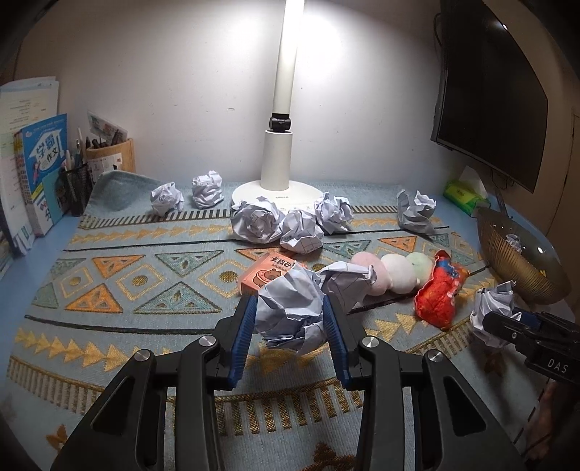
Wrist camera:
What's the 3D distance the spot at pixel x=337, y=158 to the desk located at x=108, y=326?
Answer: About 47.4 cm
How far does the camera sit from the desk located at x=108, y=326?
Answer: About 14.3 cm
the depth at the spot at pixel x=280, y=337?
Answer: About 11.8 cm
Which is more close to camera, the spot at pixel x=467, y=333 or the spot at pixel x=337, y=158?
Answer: The spot at pixel x=467, y=333
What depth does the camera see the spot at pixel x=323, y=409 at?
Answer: About 12.0 cm
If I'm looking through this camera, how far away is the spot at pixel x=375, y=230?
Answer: About 32.8 cm
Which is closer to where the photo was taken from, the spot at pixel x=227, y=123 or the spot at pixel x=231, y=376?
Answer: The spot at pixel x=231, y=376
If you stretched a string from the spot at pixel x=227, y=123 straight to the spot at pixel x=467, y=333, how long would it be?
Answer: About 47.8 cm
